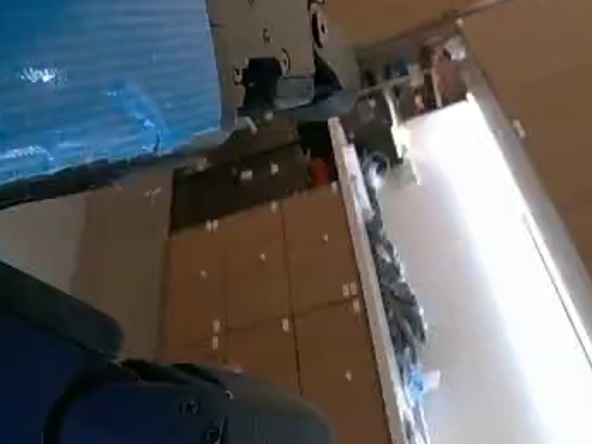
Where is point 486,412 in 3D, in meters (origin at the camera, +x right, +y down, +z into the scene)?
(0.624, 0.628, 2.204)

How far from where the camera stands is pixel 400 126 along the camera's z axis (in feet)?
11.08

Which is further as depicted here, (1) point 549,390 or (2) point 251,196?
(2) point 251,196

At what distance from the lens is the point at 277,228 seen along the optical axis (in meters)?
2.84

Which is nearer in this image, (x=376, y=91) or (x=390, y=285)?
(x=390, y=285)

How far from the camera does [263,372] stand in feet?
7.52

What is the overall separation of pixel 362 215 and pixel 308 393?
3.062 ft

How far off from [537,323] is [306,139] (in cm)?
138.6

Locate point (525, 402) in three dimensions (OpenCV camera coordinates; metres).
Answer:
(0.744, 0.588, 2.191)

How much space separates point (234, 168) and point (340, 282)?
98.4cm

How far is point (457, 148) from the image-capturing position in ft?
10.32

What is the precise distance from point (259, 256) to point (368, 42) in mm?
1461

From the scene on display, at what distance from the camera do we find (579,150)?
8.522 ft

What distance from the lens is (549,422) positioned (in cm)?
211.2

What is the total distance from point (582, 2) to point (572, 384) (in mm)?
1910

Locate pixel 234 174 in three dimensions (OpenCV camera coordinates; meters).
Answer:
(-0.297, -0.220, 3.212)

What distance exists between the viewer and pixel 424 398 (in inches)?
90.66

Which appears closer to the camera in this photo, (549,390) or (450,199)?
(549,390)

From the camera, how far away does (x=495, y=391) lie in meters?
2.25

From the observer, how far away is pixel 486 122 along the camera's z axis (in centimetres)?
313.2

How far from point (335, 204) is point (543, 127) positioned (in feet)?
2.80
